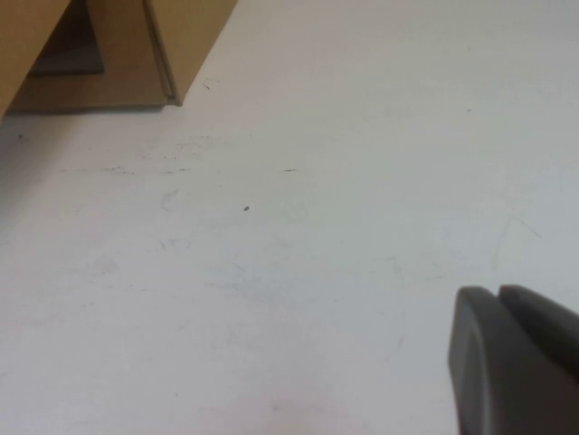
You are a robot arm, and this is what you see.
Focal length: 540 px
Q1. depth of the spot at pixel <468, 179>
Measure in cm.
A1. 35.5

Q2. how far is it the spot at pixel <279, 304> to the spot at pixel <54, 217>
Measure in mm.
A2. 185

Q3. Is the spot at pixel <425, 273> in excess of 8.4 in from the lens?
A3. Yes.

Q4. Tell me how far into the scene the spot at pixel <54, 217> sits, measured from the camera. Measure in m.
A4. 0.382

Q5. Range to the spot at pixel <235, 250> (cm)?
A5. 33.2

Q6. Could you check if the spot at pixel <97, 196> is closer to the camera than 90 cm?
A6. Yes.

